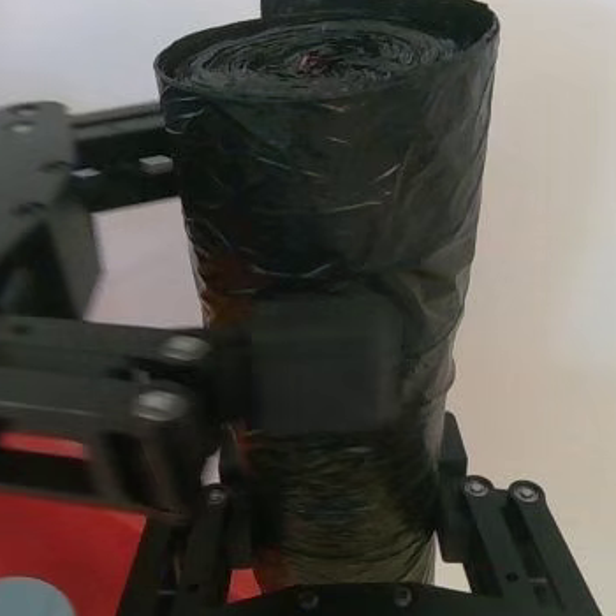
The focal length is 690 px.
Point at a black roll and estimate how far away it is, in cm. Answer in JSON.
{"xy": [330, 117], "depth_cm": 8.4}
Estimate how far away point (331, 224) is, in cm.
9.3
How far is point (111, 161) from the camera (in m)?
0.133
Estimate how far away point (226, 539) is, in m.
0.140
